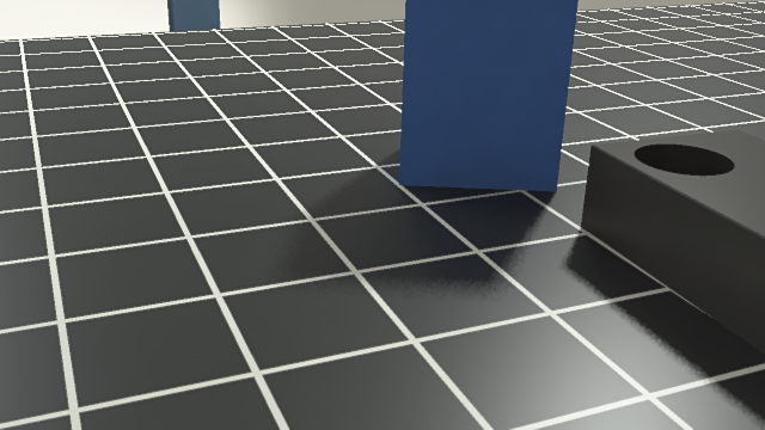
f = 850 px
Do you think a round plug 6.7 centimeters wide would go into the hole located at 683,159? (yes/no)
no
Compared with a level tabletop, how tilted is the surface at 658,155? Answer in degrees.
90
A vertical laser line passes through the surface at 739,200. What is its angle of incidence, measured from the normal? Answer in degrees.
0
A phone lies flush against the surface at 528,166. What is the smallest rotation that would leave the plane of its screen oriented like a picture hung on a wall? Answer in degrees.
0
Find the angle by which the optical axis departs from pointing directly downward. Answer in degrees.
67
